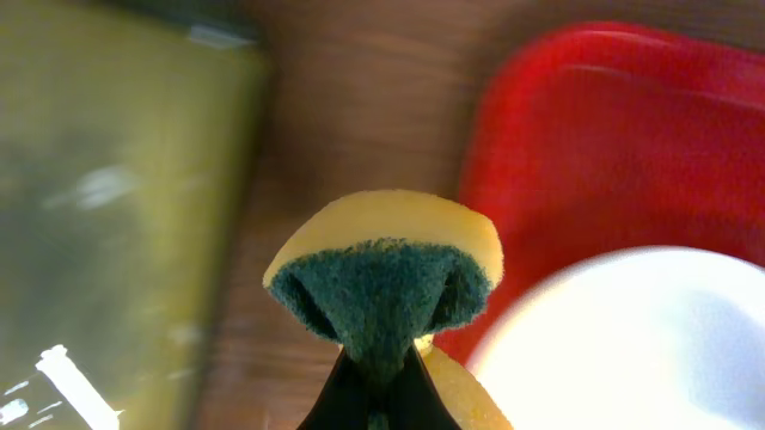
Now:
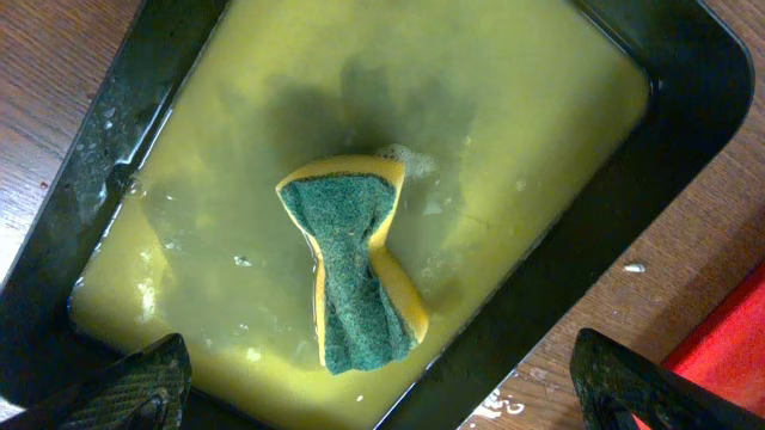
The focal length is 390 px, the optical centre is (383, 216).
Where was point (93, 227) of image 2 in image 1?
out of view
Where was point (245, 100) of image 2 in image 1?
out of view
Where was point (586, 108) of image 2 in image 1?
[204, 95]
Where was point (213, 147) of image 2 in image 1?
out of view
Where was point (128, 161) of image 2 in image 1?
out of view
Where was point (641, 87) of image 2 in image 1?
[244, 58]
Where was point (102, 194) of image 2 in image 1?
out of view
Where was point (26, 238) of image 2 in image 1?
out of view
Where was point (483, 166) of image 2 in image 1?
[142, 182]
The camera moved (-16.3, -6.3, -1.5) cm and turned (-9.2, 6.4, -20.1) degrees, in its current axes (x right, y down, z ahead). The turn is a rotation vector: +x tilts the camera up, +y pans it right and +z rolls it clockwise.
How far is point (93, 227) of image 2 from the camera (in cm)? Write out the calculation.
Match in image 1: out of view, so can't triangulate
Estimated depth: about 17.0 cm
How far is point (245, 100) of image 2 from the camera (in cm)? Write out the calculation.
Match in image 1: out of view, so can't triangulate
Estimated depth: about 16.4 cm
